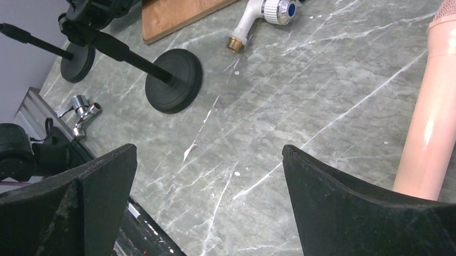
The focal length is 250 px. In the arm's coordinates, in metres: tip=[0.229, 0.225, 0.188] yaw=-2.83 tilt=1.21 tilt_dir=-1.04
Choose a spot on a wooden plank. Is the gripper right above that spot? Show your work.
Wooden plank: pixel (185, 1)
Where the gripper would land: (286, 169)
Error right in the image ≈ -0.147 m
Error up in the image ≈ 0.289 m
Image right, in the arm's axes = (cos(yaw), sin(yaw)) = (cos(-2.83), sin(-2.83)) = (-0.952, -0.307)
Image up, in the arm's axes = (-sin(yaw), cos(yaw)) = (0.307, -0.952)
Move = error right * image right + error up * image up = -0.147 * (-0.952, -0.307) + 0.289 * (0.307, -0.952) = (0.229, -0.230) m
Goal = tip + move = (0.229, 0.225) + (0.229, -0.230) = (0.458, -0.005) m
Length of the move = sqrt(0.229^2 + (-0.230)^2) = 0.325 m
Lined up (within 0.02 m)? 0.325 >= 0.02, so no
